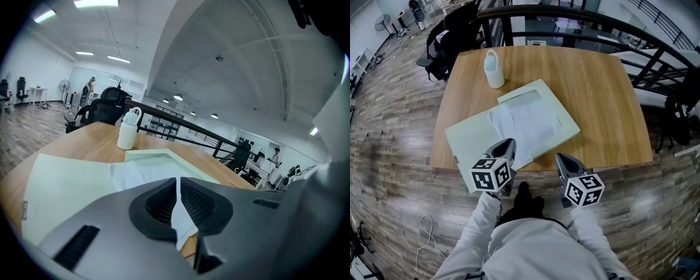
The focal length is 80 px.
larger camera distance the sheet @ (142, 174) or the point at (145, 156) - The point at (145, 156)
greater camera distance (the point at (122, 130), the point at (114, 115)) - The point at (114, 115)
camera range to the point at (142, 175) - 26.1 cm
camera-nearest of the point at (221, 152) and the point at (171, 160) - The point at (171, 160)
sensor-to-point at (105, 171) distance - 20.0 cm
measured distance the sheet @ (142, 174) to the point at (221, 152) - 457.5 cm
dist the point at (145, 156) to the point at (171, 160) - 12.3 cm
